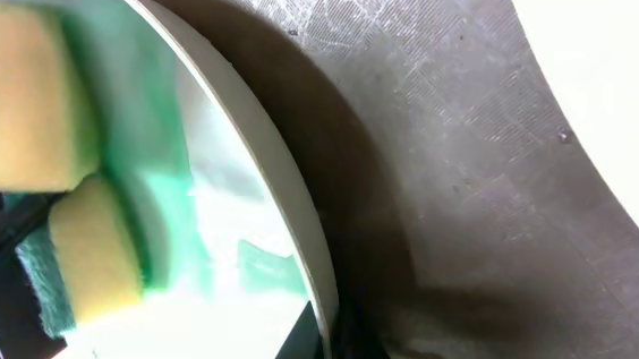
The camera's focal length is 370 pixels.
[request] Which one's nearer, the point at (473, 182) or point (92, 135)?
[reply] the point at (473, 182)
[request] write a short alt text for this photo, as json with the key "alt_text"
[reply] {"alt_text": "close-up of a curved pale rim casting a shadow on a scratched grey-brown surface, with yellowish blocks at the left"}
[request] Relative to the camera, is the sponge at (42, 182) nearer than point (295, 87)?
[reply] no
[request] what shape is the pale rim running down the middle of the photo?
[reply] a curved arc
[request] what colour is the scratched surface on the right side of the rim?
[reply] greyish brown
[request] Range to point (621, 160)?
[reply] 5.3 centimeters
